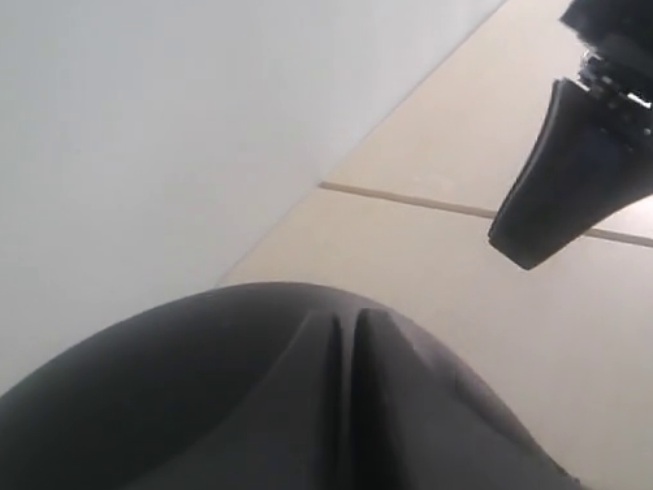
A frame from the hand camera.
what is distance of the spot at pixel (621,272) to the camera
Use inches.
Measured from the camera, the spot at pixel (621,272) is 24.2 in away.
The spot at pixel (599,400) is how far from the camera in inches?
The camera sees the spot at pixel (599,400) at a depth of 20.1 in.
What distance separates the spot at pixel (648,489) from the camera in inches?
The distance between the lens and the spot at pixel (648,489) is 17.8 in.
